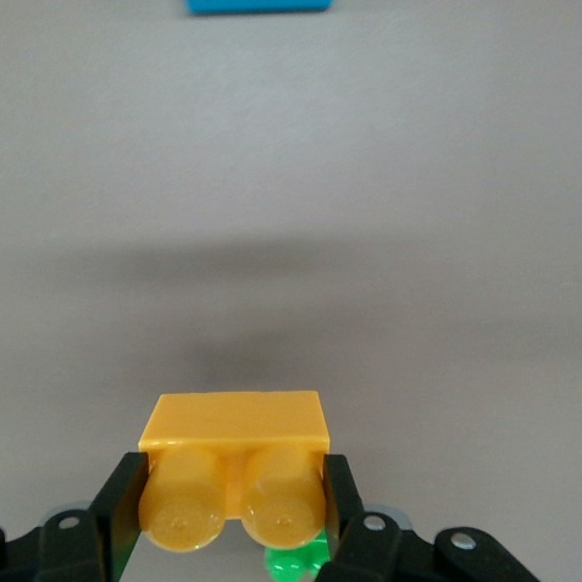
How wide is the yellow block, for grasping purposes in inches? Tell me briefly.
The real-world width of the yellow block is close to 2.1 inches.
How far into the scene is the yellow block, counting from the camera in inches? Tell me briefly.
In camera coordinates, the yellow block has a depth of 6.0 inches.
